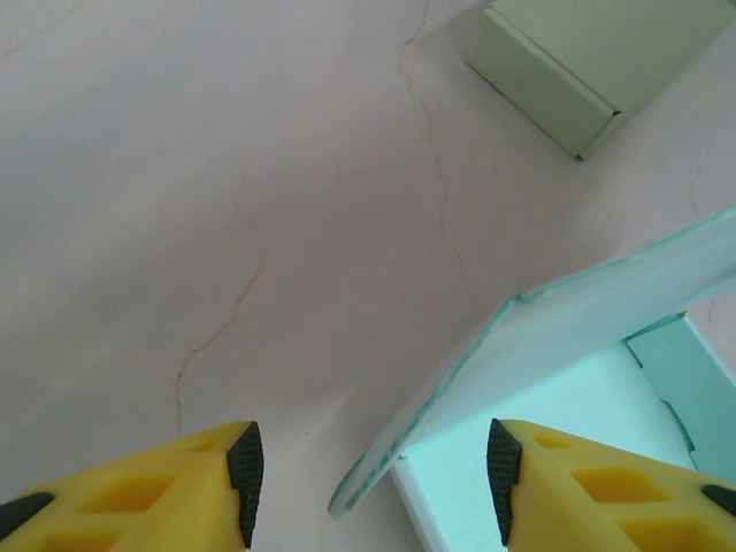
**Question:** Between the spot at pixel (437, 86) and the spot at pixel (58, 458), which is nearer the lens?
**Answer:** spot at pixel (58, 458)

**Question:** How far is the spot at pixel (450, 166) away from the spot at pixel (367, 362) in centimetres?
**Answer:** 13.1

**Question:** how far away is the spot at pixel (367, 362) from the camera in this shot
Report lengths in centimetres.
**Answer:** 22.7

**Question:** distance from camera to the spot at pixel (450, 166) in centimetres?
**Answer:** 27.5

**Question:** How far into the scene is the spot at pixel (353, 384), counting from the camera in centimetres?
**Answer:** 22.2

